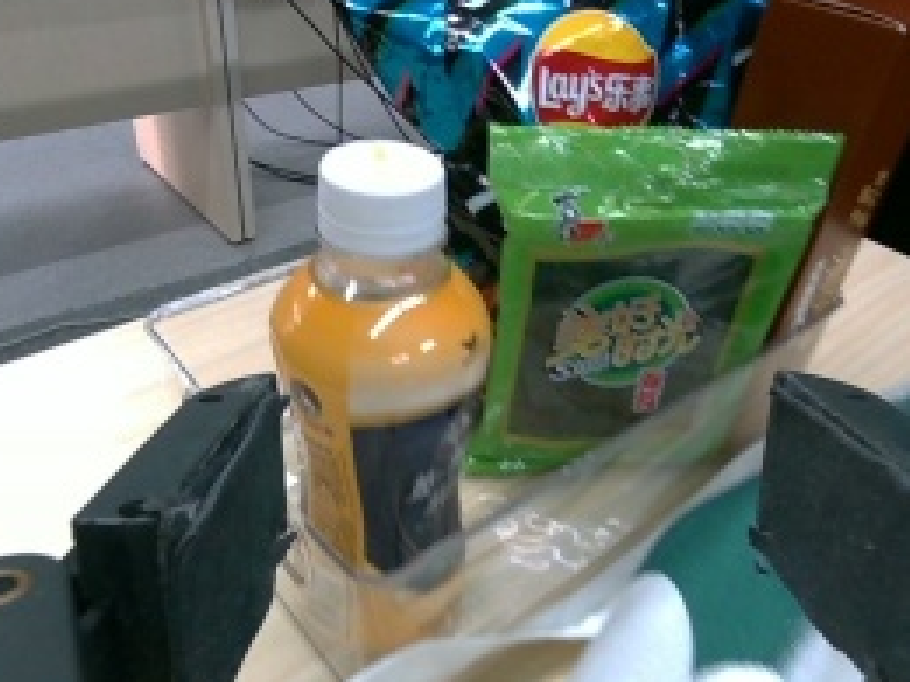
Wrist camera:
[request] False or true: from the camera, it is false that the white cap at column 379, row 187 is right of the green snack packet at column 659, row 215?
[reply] true
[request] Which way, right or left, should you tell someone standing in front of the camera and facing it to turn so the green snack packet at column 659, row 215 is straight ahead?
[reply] left
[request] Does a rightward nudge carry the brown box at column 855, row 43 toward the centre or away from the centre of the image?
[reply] away from the centre
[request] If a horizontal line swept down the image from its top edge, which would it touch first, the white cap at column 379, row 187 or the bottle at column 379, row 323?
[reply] the white cap
